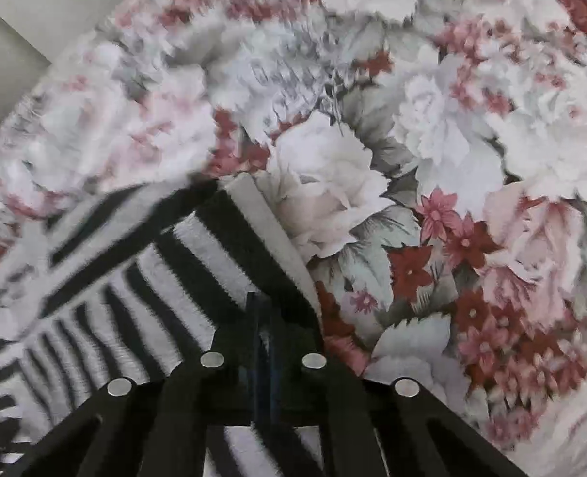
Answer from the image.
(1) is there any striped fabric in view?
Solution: Yes, there's fabric with dark and light stripes.
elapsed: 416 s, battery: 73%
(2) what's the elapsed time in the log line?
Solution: 416 s
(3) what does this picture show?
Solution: A close view of a gripper over striped cloth lying on a flower-patterned fabric.
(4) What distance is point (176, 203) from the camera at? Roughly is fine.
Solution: 14 cm
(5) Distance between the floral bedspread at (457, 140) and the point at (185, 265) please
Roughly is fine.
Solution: 13 cm
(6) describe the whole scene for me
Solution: A piece of dark and light striped fabric lies on a larger cloth printed with pink, red and white flowers and grey leaves. Two dark gripper fingers with shiny round screw heads reach in from the bottom edge, out of focus. A small plain greyish patch shows in the top left corner.
